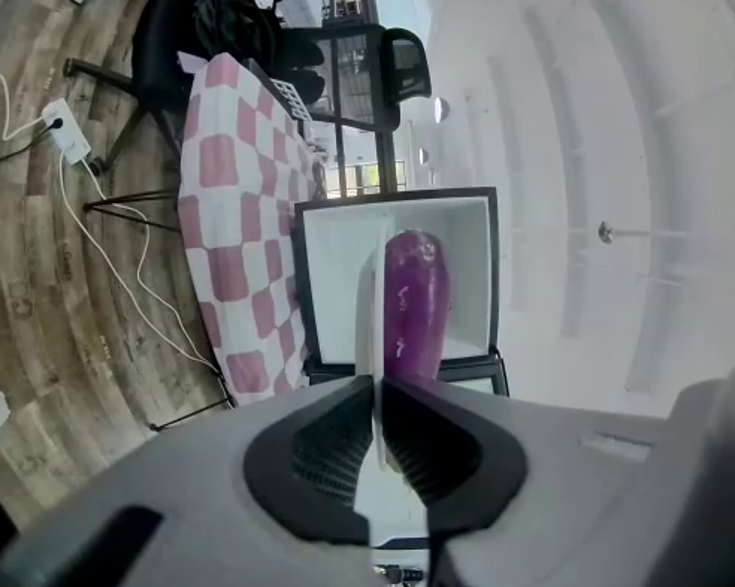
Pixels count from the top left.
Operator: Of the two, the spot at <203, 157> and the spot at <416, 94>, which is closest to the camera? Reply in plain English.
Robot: the spot at <203, 157>
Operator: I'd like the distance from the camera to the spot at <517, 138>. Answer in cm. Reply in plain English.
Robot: It's 313.6 cm away.
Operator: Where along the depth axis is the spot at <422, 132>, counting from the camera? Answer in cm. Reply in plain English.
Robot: The spot at <422, 132> sits about 407.5 cm away.
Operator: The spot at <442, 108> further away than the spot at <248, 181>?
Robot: Yep.
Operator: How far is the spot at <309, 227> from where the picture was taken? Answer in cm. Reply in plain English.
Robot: Its depth is about 51.0 cm.
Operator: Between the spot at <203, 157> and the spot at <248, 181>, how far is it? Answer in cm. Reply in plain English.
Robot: Looks like 9.1 cm.
